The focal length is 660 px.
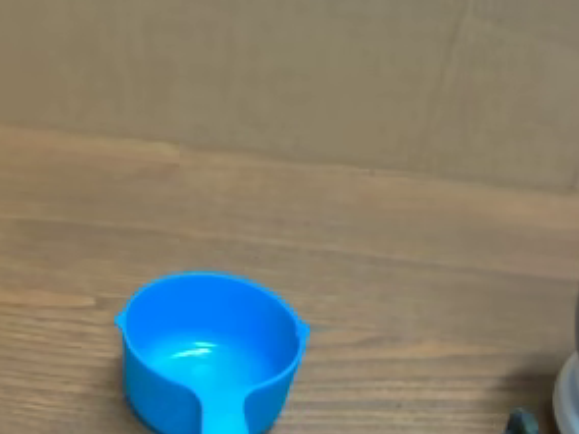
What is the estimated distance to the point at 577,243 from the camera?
0.564 m

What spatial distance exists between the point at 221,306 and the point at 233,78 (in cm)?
29.6

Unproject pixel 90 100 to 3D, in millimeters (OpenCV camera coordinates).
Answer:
(-184, -108, 595)

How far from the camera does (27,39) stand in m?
0.565

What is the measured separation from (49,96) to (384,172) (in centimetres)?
31.6

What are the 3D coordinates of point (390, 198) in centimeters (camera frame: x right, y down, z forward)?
(8.2, -1.5, 58.2)

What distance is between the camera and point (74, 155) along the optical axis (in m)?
0.558

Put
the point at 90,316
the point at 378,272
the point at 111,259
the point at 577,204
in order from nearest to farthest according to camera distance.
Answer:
the point at 90,316
the point at 111,259
the point at 378,272
the point at 577,204

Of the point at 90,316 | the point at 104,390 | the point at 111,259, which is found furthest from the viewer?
the point at 111,259

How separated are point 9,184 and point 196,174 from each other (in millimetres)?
156

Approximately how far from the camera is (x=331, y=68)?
0.597 m

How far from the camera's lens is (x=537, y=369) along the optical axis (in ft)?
1.341

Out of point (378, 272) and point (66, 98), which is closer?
point (378, 272)

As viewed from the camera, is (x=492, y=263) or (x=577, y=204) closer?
(x=492, y=263)

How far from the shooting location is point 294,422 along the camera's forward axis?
33.3cm

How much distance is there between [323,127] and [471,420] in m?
0.329

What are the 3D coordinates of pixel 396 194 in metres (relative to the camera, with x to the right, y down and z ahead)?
(0.089, -0.019, 0.592)

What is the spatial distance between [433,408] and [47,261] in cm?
24.7

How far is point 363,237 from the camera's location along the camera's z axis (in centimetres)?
51.3

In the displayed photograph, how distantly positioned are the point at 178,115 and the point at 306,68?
4.83 inches

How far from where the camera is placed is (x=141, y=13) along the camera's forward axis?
1.845 ft

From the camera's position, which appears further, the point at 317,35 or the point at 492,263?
the point at 317,35

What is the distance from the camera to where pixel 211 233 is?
48.1cm
